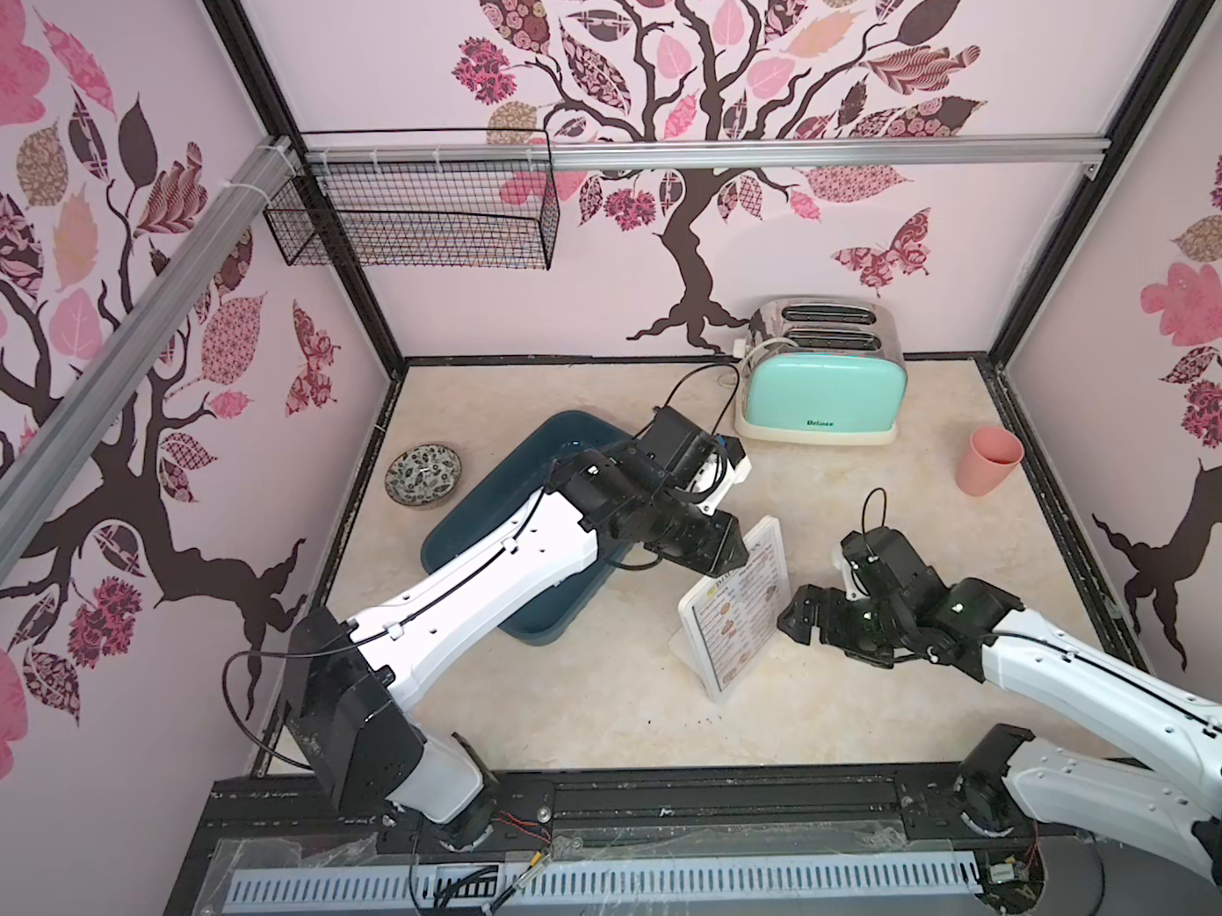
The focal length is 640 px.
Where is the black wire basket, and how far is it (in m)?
(369, 198), 0.964 m
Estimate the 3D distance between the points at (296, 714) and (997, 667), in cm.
55.7
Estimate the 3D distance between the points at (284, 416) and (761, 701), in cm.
79.0
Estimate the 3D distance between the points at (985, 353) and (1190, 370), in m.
0.466
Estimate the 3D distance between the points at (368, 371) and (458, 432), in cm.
23.1
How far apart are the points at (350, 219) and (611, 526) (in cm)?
102.8
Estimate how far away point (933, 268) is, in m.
1.162
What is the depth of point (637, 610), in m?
0.918
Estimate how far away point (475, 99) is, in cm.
89.5
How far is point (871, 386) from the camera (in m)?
1.015
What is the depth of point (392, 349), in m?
1.211
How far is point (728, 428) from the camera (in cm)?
112.0
